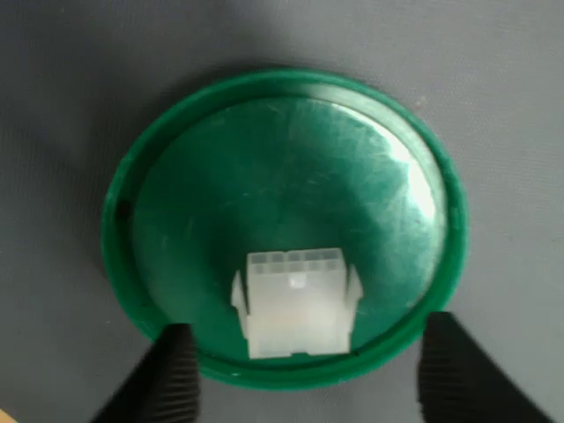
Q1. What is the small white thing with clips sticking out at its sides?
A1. It looks like a plastic electrical connector housing.

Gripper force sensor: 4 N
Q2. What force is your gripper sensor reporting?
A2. 4 N

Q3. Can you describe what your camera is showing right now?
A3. I'm looking down at a green lid or shallow dish on a dark grey surface, with a small white plastic part that looks like a connector resting in it. Two blurry dark gripper fingertips reach in from the bottom of the view.

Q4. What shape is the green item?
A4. Round, with a raised rim.

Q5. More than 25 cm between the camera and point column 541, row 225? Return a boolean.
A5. False

